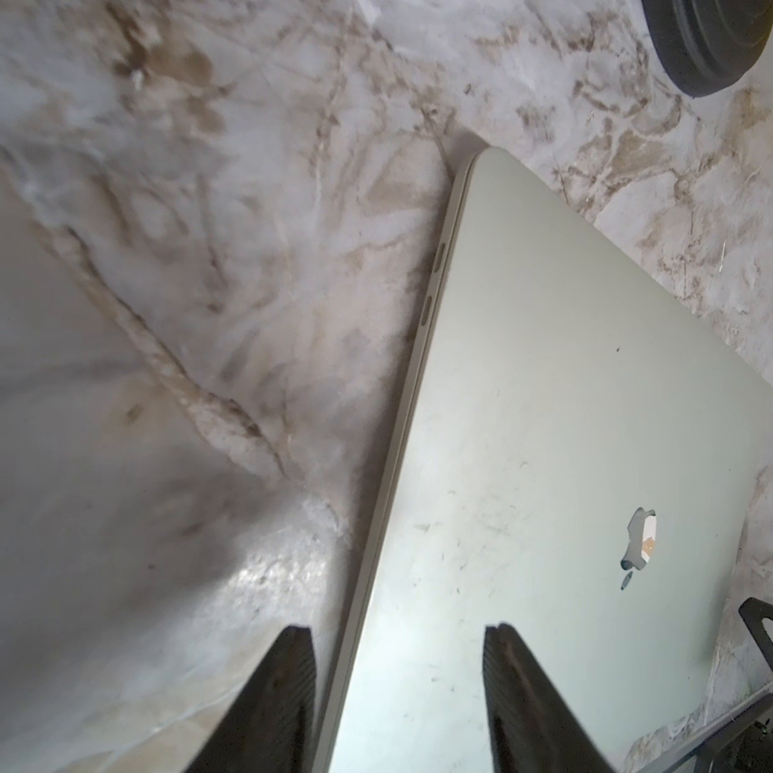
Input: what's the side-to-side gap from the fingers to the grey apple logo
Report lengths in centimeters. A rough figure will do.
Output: Right 12 cm
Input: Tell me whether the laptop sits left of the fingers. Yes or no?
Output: No
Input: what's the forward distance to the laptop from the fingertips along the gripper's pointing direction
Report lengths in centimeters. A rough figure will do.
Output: 9 cm
